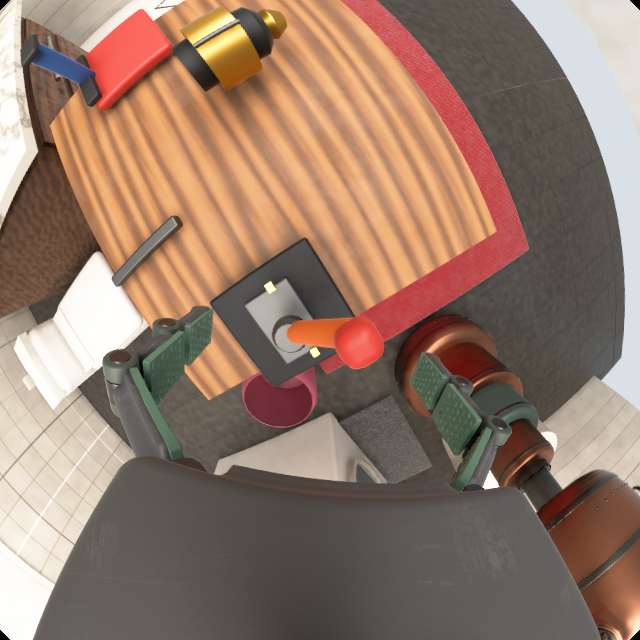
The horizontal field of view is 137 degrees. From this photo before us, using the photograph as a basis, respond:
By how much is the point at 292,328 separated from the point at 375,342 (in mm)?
102

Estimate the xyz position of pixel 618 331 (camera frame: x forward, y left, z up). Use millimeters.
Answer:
(1306, -2649, -102)

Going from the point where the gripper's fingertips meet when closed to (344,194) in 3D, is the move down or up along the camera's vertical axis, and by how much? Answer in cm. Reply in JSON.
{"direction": "up", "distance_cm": 16.7}

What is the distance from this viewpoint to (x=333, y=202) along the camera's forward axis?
29.7 cm

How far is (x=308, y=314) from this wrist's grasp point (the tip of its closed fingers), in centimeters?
13.2

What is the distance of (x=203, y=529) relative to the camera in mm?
28

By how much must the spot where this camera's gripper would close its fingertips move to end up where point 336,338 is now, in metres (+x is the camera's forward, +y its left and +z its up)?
(-0.011, -0.011, 0.007)

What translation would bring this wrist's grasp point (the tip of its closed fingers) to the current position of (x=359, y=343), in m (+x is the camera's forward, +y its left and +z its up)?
(-0.019, -0.024, 0.005)

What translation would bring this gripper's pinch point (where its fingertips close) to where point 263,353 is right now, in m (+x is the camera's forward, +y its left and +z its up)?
(0.157, 0.069, -0.023)

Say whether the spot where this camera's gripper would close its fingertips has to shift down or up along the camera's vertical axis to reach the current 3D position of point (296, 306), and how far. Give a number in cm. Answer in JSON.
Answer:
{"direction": "up", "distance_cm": 3.3}

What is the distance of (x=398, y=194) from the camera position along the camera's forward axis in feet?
0.97

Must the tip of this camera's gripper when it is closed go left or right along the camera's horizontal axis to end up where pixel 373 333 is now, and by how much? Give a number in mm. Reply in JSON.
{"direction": "right", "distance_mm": 32}

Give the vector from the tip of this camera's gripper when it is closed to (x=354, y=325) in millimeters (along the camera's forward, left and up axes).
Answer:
(-14, -22, 15)

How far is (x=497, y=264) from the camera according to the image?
109.4 cm

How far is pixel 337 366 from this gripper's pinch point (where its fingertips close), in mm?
1095

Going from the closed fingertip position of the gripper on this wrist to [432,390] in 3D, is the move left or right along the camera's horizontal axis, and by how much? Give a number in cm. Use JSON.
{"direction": "right", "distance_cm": 6.9}

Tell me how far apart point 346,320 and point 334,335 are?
0.02 metres

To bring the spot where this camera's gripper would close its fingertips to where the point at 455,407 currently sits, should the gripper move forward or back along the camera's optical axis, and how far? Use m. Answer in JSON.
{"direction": "back", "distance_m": 0.047}

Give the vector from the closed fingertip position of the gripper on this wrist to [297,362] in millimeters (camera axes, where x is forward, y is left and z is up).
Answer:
(162, 27, -35)
